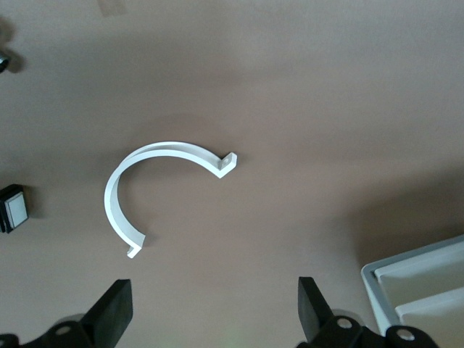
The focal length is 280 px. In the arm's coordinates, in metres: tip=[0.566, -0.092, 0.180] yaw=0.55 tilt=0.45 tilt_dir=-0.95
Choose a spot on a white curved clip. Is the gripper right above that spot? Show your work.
White curved clip: at (114, 194)
Going straight down, the gripper lands at: (219, 150)
Error right in the picture ≈ -0.129 m
Error up in the picture ≈ -0.050 m
Picture right, in the arm's axes = (cos(yaw), sin(yaw)) = (cos(0.55), sin(0.55)) = (0.853, 0.523)
Picture up, in the arm's axes = (-sin(yaw), cos(yaw)) = (-0.523, 0.853)
Move = error right × picture right + error up × picture up = -0.129 × (0.853, 0.523) + (-0.050) × (-0.523, 0.853) = (-0.084, -0.110) m
New position = tip + move = (0.566, -0.092) + (-0.084, -0.110) = (0.482, -0.202) m
Distance to move = √((-0.084)² + (-0.110)²) = 0.138 m
Lined up (within 0.02 m)? 0.138 ≥ 0.02, so no
